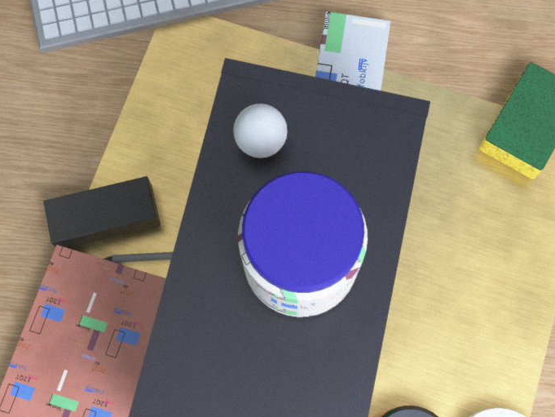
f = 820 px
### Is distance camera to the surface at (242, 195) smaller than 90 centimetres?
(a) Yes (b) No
a

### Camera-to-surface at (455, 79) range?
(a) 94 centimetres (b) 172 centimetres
a

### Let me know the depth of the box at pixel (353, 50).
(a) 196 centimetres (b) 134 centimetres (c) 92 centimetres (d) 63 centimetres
c

